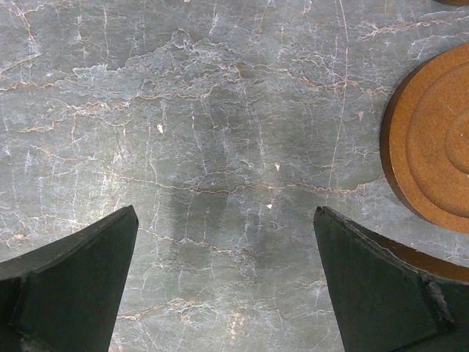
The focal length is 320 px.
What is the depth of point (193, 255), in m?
0.193
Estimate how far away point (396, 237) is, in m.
0.194
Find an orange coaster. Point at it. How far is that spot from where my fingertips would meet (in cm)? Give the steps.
Where the fingertips would meet: pixel (224, 212), depth ≈ 15.0 cm
Orange coaster: pixel (461, 130), depth ≈ 18.3 cm
Forward = object depth - fingertip depth = 18.3 - 15.0 = 3.3 cm
Right of the fingertips ≈ 13.7 cm
Down from the fingertips ≈ -4.4 cm
Distance = √(forward² + right² + down²) = √(3.3² + 13.7² + (-4.4)²) = 14.8 cm
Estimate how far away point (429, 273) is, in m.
0.071
